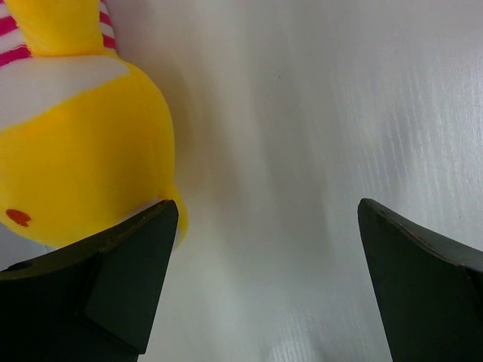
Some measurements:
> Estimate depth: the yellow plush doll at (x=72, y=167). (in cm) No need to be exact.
13 cm.
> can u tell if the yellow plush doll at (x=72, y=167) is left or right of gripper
Confirmed: left.
